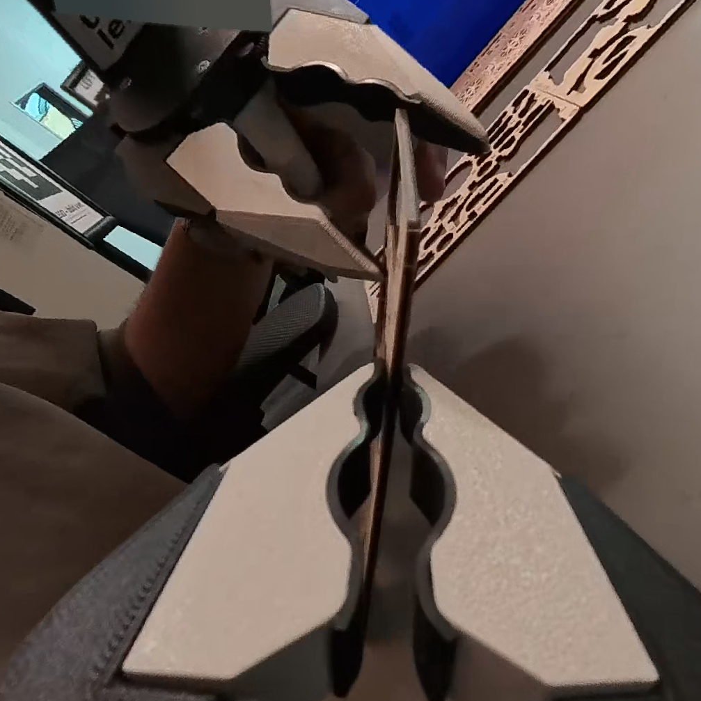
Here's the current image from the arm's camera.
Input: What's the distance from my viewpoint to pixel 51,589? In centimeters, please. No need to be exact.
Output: 27 centimeters
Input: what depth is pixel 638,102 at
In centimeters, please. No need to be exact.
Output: 27 centimeters
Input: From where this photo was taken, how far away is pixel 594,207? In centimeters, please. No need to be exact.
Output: 25 centimeters
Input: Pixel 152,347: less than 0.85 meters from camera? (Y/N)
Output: Y
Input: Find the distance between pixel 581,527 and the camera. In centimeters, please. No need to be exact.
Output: 8 centimeters
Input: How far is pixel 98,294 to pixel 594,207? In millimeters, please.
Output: 3805 millimeters
